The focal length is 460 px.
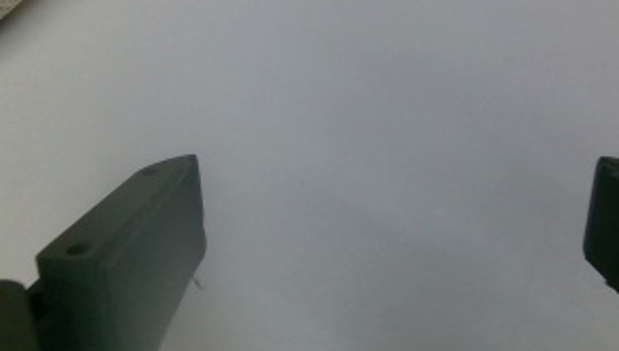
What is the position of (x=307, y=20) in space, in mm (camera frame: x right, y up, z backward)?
(-1, 76, -221)

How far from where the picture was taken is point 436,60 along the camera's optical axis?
8.18 inches

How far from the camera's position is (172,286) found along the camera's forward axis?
86mm

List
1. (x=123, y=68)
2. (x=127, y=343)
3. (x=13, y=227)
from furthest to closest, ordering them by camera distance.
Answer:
(x=123, y=68) → (x=13, y=227) → (x=127, y=343)

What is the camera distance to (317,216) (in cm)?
17.6

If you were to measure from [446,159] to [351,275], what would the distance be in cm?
6.2

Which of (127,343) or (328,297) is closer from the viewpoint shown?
(127,343)

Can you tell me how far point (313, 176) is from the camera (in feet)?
0.60

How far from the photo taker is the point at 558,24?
216 millimetres

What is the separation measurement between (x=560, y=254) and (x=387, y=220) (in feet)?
0.22

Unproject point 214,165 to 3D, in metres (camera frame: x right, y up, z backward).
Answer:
(-0.037, 0.004, -0.187)

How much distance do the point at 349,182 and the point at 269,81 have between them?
0.06m

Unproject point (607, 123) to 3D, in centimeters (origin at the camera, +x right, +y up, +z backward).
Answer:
(13.1, 2.2, -18.9)

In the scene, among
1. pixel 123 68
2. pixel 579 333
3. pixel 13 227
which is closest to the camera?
pixel 579 333

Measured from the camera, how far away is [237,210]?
0.584 feet

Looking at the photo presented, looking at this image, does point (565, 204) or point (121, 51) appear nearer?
point (565, 204)

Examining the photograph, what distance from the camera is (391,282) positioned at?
16.4 centimetres

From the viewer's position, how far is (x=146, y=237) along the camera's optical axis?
0.247ft

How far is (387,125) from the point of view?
0.19 m

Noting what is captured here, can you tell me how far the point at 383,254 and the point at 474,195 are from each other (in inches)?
1.74

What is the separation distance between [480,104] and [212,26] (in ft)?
0.43

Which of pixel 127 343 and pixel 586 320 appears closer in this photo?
pixel 127 343

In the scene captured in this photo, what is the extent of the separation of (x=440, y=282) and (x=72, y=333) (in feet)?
0.41
